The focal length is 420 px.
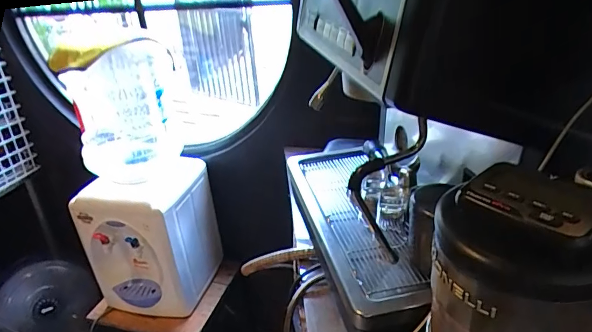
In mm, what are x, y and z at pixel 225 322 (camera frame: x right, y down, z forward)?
(-293, 647, 1737)

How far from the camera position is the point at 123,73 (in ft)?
3.82

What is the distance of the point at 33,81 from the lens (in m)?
1.32

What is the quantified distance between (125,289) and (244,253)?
1.269 feet

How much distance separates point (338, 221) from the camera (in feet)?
2.07

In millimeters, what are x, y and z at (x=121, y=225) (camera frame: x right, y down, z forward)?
(-478, 164, 1150)

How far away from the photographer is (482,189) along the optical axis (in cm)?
29.0

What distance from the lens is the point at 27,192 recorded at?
1546 mm

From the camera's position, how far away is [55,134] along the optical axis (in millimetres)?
1393

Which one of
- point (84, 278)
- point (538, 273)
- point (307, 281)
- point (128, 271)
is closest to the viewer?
point (538, 273)

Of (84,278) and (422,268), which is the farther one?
(84,278)

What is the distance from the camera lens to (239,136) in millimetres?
1357

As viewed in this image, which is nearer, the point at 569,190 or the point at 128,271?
the point at 569,190

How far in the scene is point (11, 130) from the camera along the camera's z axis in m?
1.37

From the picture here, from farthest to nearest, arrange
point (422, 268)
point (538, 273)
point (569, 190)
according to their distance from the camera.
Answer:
point (422, 268) → point (569, 190) → point (538, 273)

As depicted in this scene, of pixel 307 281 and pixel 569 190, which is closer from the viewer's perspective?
pixel 569 190

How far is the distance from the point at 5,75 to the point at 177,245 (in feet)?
2.59

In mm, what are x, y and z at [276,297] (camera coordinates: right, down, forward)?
(-75, 516, 1641)

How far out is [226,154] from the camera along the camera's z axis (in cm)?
139.9

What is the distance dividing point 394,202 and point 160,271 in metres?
0.95

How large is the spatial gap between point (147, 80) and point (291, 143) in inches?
17.64

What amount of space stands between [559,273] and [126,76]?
116.4 centimetres

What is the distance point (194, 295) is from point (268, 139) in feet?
1.79
